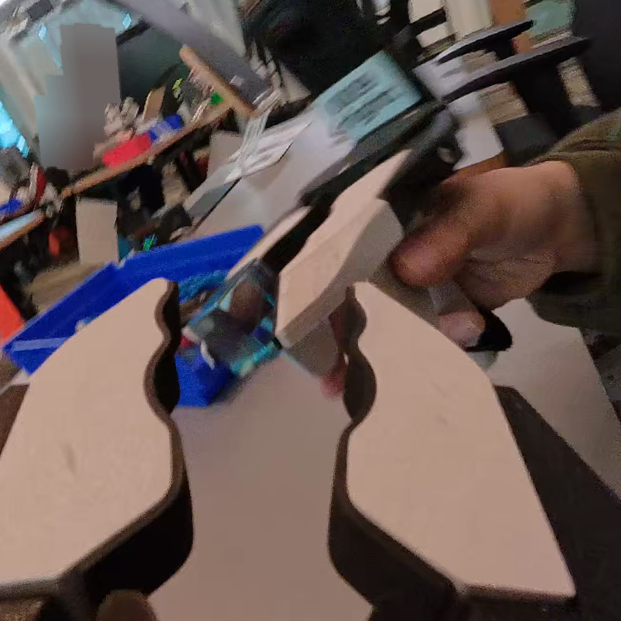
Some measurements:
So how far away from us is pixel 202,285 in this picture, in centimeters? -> That's 56.8 centimetres.
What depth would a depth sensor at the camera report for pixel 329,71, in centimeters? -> The depth is 24.0 centimetres.
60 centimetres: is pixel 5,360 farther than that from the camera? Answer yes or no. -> Yes.
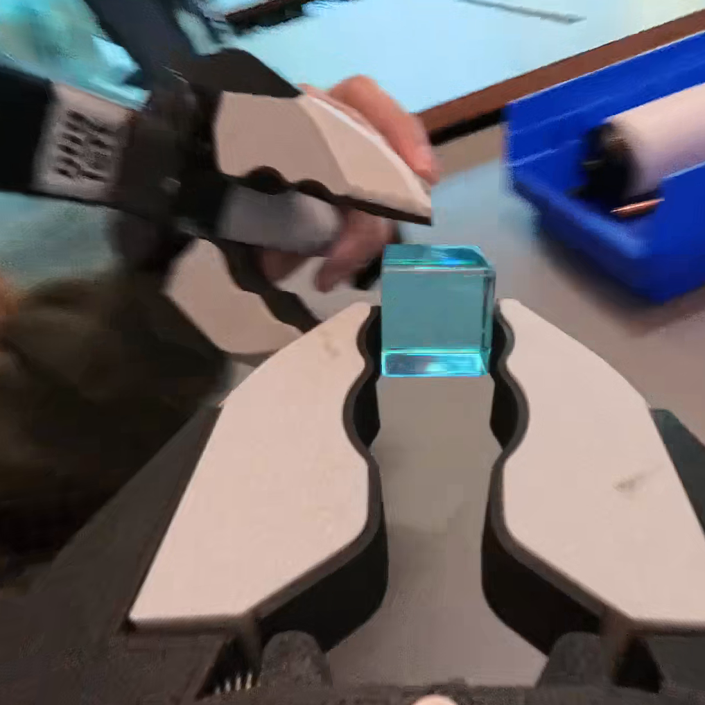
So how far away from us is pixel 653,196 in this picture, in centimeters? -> That's 46.0 centimetres.
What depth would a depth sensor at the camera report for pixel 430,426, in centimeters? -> The depth is 35.4 centimetres.
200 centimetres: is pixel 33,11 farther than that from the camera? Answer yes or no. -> Yes.
